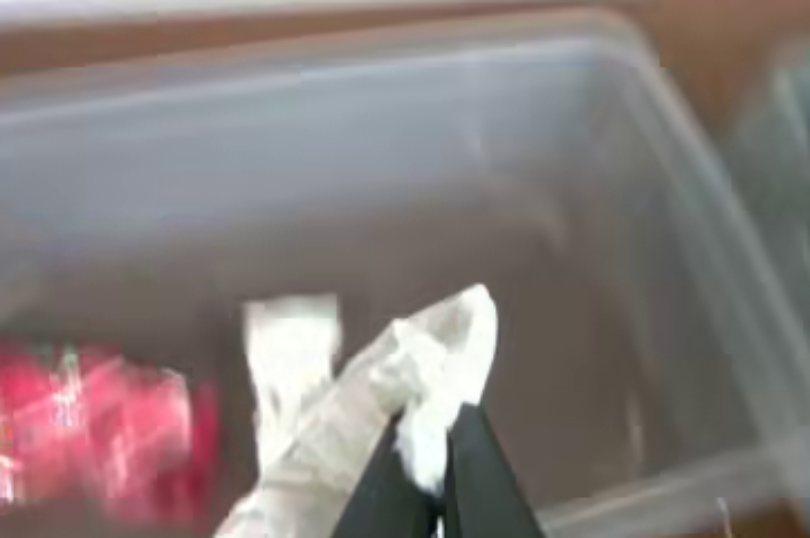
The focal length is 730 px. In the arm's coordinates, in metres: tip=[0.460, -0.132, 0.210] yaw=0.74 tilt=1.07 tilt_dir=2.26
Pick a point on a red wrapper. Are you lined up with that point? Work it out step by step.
Red wrapper: pixel (30, 438)
Where the gripper would land if lowered straight down: below the picture
Offset right in the picture ≈ -0.129 m
Offset up in the picture ≈ 0.046 m
Picture right, in the arm's axes = (cos(yaw), sin(yaw)) = (cos(0.74), sin(0.74)) = (0.738, 0.674)
Picture up, in the arm's axes = (-sin(yaw), cos(yaw)) = (-0.674, 0.738)
Move = offset right · picture right + offset up · picture up = -0.129 · (0.738, 0.674) + 0.046 · (-0.674, 0.738) = (-0.126, -0.053) m
New position = tip + move = (0.460, -0.132) + (-0.126, -0.053) = (0.334, -0.185) m
Distance to move = √((-0.126)² + (-0.053)²) = 0.137 m
Lined up (within 0.02 m)? 0.137 ≥ 0.02, so no
